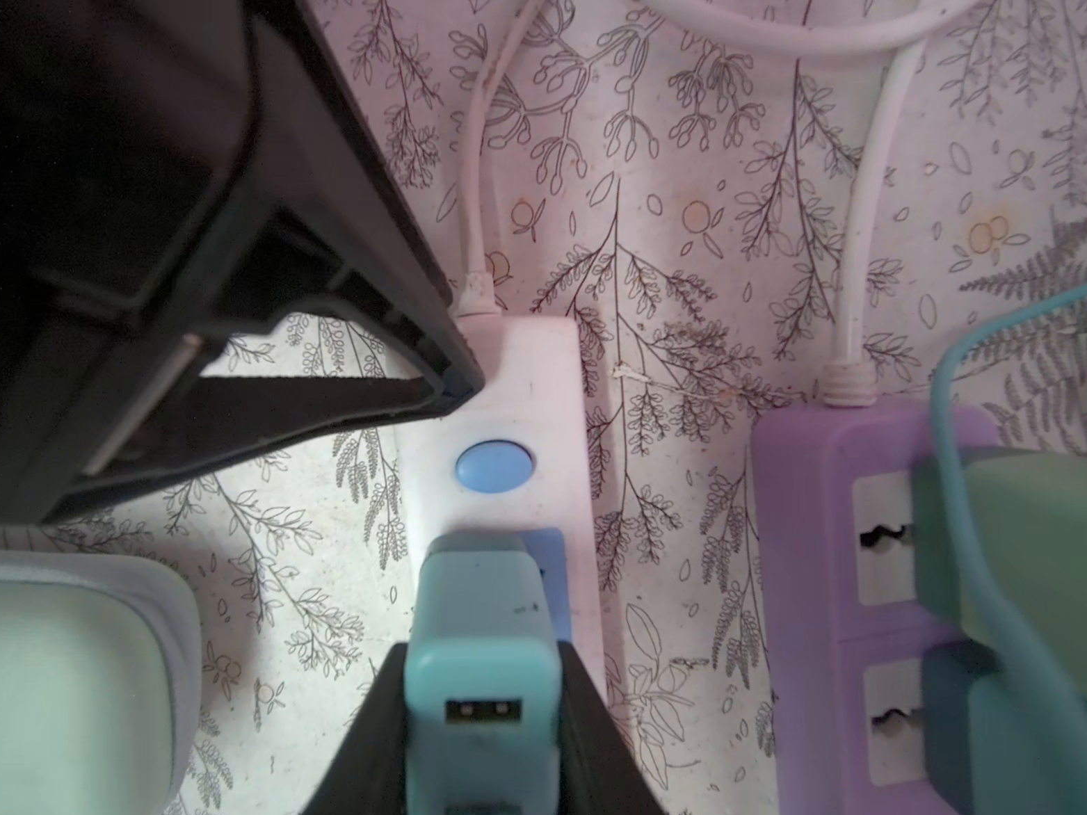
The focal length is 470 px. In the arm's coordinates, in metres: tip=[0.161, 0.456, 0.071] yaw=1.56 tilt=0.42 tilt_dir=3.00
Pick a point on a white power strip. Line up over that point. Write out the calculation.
White power strip: pixel (526, 409)
Spot straight below the gripper: (478, 673)
Error right in the picture ≈ 0.013 m
Error up in the picture ≈ 0.048 m
Picture right, in the arm's axes = (cos(yaw), sin(yaw)) = (cos(1.56), sin(1.56)) = (0.011, 1.000)
Picture up, in the arm's axes = (-sin(yaw), cos(yaw)) = (-1.000, 0.011)
Move = error right × picture right + error up × picture up = 0.013 × (0.011, 1.000) + 0.048 × (-1.000, 0.011) = (-0.048, 0.014) m
New position = tip + move = (0.161, 0.456) + (-0.048, 0.014) = (0.113, 0.470) m
Distance to move = √((-0.048)² + 0.014²) = 0.050 m
Lined up already (within 0.02 m)? 0.050 ≥ 0.02, so no
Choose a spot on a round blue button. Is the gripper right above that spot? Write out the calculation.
Round blue button: pixel (494, 464)
Spot straight below the gripper: (478, 673)
Error right in the picture ≈ 0.006 m
Error up in the picture ≈ 0.035 m
Picture right, in the arm's axes = (cos(yaw), sin(yaw)) = (cos(1.56), sin(1.56)) = (0.011, 1.000)
Picture up, in the arm's axes = (-sin(yaw), cos(yaw)) = (-1.000, 0.011)
Move = error right × picture right + error up × picture up = 0.006 × (0.011, 1.000) + 0.035 × (-1.000, 0.011) = (-0.035, 0.006) m
New position = tip + move = (0.161, 0.456) + (-0.035, 0.006) = (0.126, 0.462) m
Distance to move = √((-0.035)² + 0.006²) = 0.036 m
Lined up (within 0.02 m)? 0.036 ≥ 0.02, so no
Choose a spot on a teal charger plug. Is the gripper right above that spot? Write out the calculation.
Teal charger plug: pixel (485, 656)
Spot straight below the gripper: (478, 673)
Error right in the picture ≈ 0.000 m
Error up in the picture ≈ 0.013 m
Picture right, in the arm's axes = (cos(yaw), sin(yaw)) = (cos(1.56), sin(1.56)) = (0.011, 1.000)
Picture up, in the arm's axes = (-sin(yaw), cos(yaw)) = (-1.000, 0.011)
Move = error right × picture right + error up × picture up = 0.000 × (0.011, 1.000) + 0.013 × (-1.000, 0.011) = (-0.013, 0.000) m
New position = tip + move = (0.161, 0.456) + (-0.013, 0.000) = (0.148, 0.456) m
Distance to move = √((-0.013)² + 0.000²) = 0.013 m
Lined up (within 0.02 m)? 0.013 < 0.02, so yes
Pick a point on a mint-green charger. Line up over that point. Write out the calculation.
Mint-green charger: pixel (12, 702)
Spot straight below the gripper: (478, 673)
Error right in the picture ≈ -0.106 m
Error up in the picture ≈ -0.013 m
Picture right, in the arm's axes = (cos(yaw), sin(yaw)) = (cos(1.56), sin(1.56)) = (0.011, 1.000)
Picture up, in the arm's axes = (-sin(yaw), cos(yaw)) = (-1.000, 0.011)
Move = error right × picture right + error up × picture up = -0.106 × (0.011, 1.000) + (-0.013) × (-1.000, 0.011) = (0.012, -0.106) m
New position = tip + move = (0.161, 0.456) + (0.012, -0.106) = (0.173, 0.350) m
Distance to move = √(0.012² + (-0.106)²) = 0.107 m
Lined up already (within 0.02 m)? 0.107 ≥ 0.02, so no
